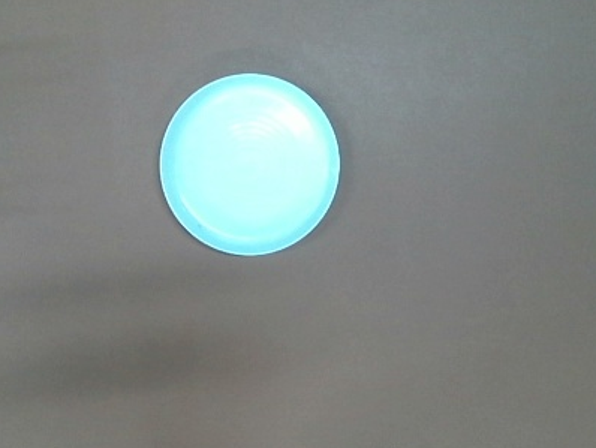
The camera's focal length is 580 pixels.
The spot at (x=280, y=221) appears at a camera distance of 617 mm.
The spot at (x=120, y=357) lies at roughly 621 mm from the camera.
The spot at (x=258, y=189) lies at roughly 612 mm from the camera.
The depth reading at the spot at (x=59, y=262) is 604 mm.
